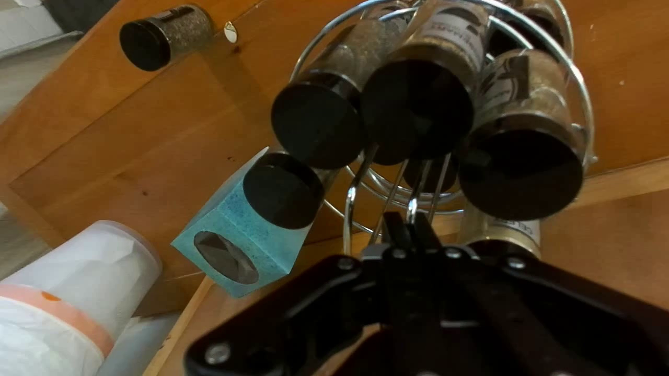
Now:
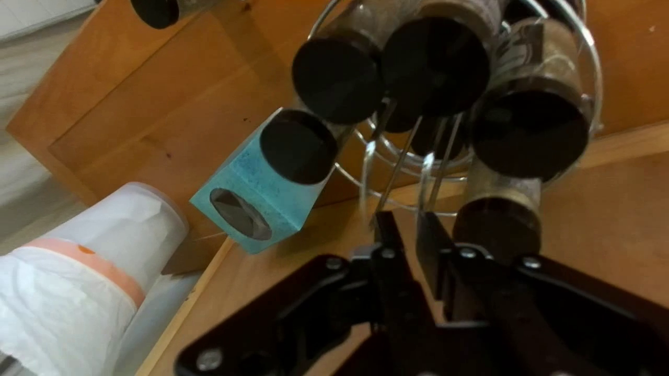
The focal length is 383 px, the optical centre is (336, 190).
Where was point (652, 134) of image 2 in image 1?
[627, 178]
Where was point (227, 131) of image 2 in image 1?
[209, 170]
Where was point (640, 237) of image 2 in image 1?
[628, 279]
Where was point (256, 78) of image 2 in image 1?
[243, 118]
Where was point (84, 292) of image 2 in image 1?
[47, 343]
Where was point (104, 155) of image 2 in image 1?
[72, 193]
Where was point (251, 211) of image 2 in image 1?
[237, 254]
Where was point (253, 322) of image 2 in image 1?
on the gripper
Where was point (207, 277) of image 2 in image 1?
[184, 321]
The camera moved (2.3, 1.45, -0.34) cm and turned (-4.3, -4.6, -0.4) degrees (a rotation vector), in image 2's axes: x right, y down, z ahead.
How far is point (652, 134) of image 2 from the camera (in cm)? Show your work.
Match in image 1: (627, 178)
Lens distortion: small
Corrected for the turn = (627, 178) rotated by (4.3, 4.6, 0.4) degrees = (681, 150)
Shift in x = 681 - 652 = 29 px
Pixels from centre = 681 - 336 = 345 px
Depth = (focal length × move right - pixels from centre × move ahead) / shift = (383 × 2.3 - 345 × (-0.34)) / 29 = (880.9 - (-117.3)) / 29 = 998.2 / 29 = 34.4 cm
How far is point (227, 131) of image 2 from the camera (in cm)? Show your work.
Match in image 1: (209, 170)
Lens distortion: small
Corrected for the turn = (209, 170) rotated by (4.3, 4.6, 0.4) degrees = (242, 141)
Shift in x = 242 - 227 = 15 px
Pixels from centre = 242 - 336 = -94 px
Depth = (focal length × move right - pixels from centre × move ahead) / shift = (383 × 2.3 - (-94) × (-0.34)) / 15 = (880.9 - 31.96) / 15 = 848.94 / 15 = 56.6 cm
